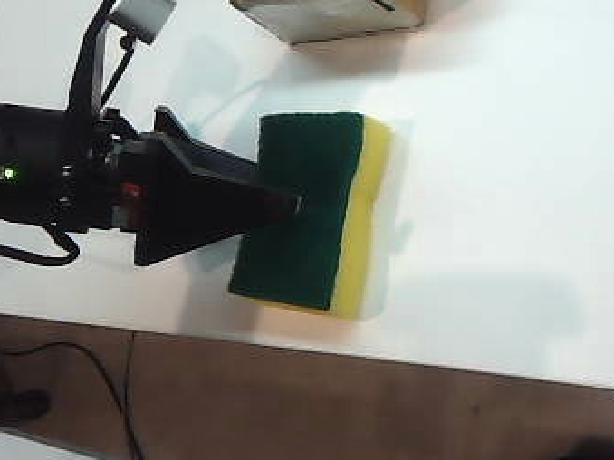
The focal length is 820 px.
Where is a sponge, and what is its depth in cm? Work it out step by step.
Position in the image: (307, 263)
Edge pixels: (293, 307), (330, 115)
Span in the image = √((330 − 293)² + (307 − 115)²) = 196 px
Real span ≈ 10.1 cm
Depth = focal length × real span ÷ span in the image = 820 × 10.1 ÷ 196 = 42.3 cm
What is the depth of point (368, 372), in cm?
132.8
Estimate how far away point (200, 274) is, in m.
0.506
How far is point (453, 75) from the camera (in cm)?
42.3
